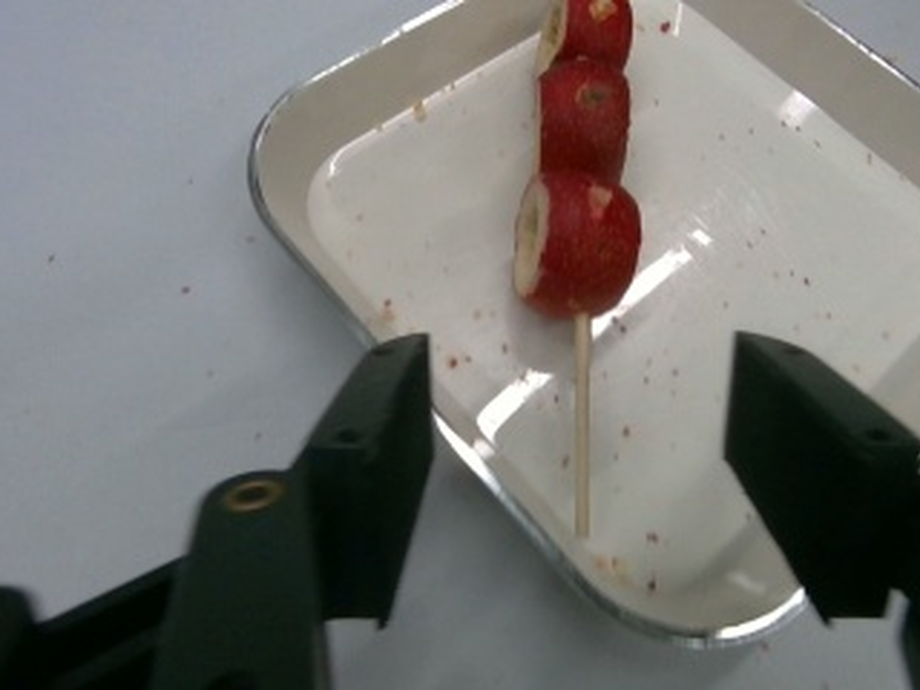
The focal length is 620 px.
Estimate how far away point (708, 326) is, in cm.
14.5
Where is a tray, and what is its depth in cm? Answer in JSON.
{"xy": [855, 234], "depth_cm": 16.0}
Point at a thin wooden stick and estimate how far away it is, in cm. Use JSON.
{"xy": [585, 317], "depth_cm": 11.2}
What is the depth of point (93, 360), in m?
0.134
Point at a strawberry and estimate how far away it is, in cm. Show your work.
Pixel: (579, 217)
Edges: (577, 173), (577, 311)
Size in pixels = 311 - 173 = 138 px
Real size ~ 2.4 cm
Depth = focal length * real size / size in pixels = 620 * 2.4 / 138 = 10.8 cm
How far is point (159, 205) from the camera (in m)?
0.150
